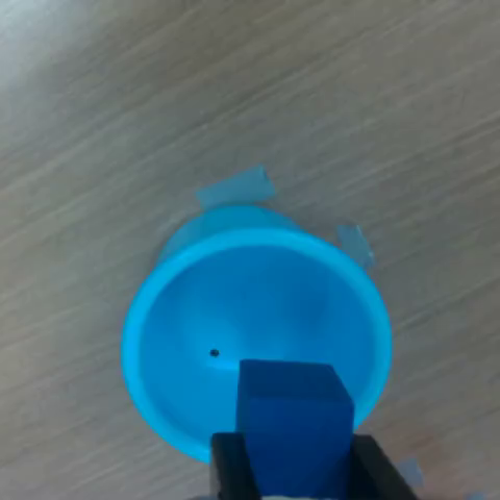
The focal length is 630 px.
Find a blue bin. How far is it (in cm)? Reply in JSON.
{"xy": [242, 285], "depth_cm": 30.2}
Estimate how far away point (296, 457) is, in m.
0.151
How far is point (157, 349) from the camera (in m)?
0.273
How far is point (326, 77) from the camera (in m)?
0.278
